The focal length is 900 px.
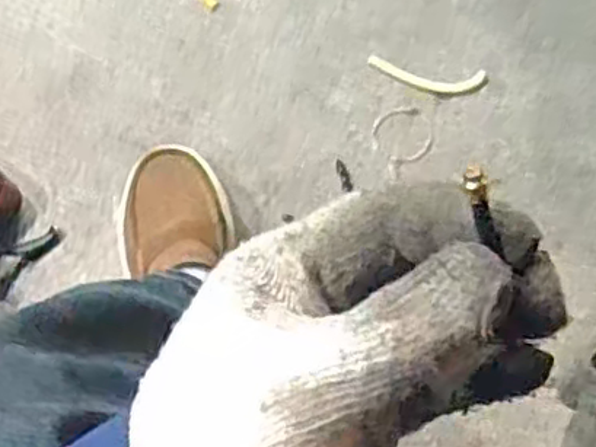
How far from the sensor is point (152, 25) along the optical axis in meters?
0.959

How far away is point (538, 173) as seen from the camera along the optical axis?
0.873 meters

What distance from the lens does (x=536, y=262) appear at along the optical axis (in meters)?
0.252

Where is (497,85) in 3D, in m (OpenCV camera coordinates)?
(0.205, -0.141, 0.907)

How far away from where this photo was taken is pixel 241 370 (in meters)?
0.253

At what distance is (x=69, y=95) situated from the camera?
948mm

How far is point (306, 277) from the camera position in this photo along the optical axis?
271 millimetres

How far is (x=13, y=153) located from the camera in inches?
36.66

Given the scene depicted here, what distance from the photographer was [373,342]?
24.4 centimetres

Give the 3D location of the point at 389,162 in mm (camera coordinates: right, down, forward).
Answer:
(93, -60, 886)

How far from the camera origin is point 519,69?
0.908m

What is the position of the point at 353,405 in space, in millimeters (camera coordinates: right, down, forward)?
(16, 50, 244)
